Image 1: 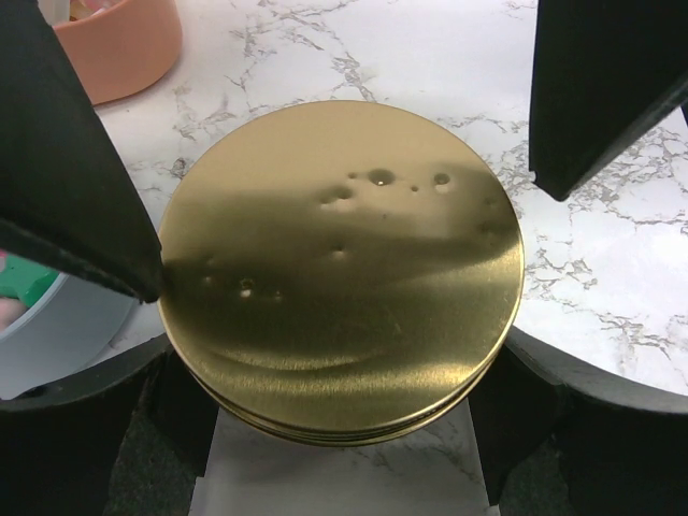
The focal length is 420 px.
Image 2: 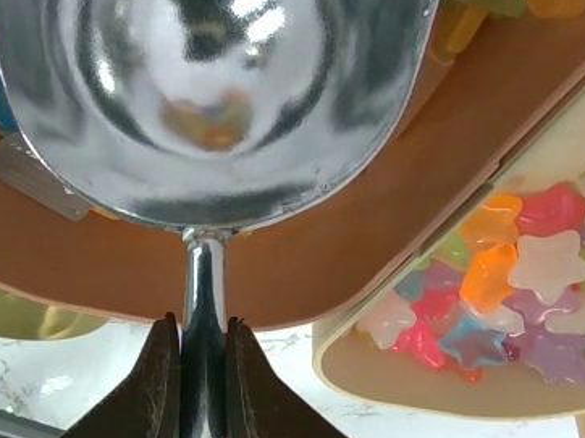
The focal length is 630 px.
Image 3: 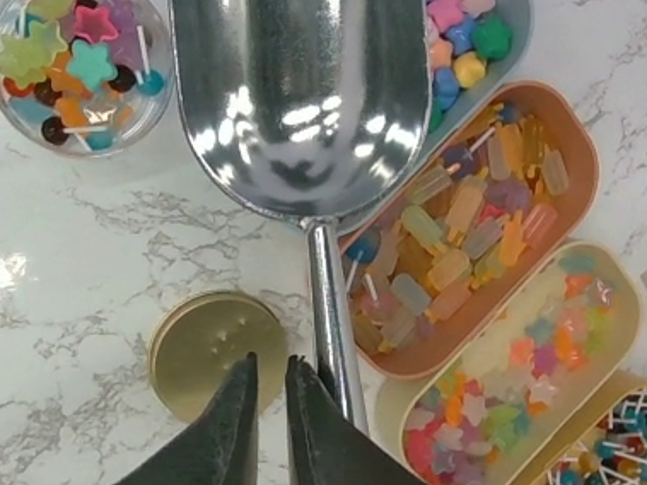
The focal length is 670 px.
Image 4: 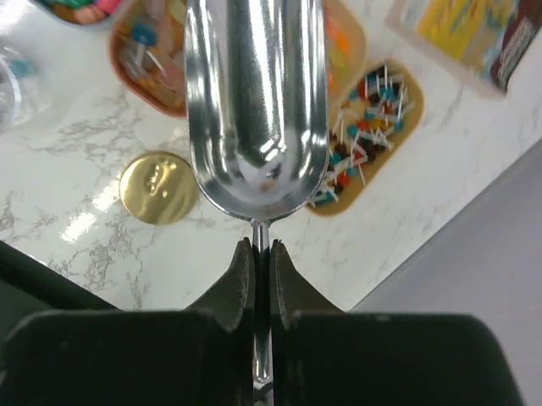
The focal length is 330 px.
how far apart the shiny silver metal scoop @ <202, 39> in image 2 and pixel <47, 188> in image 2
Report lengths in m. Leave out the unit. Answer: 0.077
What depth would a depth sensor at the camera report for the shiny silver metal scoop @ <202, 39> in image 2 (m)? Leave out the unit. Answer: 0.091
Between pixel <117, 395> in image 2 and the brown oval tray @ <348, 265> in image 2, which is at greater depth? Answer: brown oval tray @ <348, 265> in image 2
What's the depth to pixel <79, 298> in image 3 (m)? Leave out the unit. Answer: 0.366
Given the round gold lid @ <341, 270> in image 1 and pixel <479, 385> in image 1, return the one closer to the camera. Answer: round gold lid @ <341, 270> in image 1
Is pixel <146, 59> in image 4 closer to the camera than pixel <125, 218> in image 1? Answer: no
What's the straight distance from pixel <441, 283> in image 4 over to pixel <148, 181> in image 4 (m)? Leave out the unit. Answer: 0.478
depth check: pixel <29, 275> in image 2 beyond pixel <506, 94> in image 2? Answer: yes
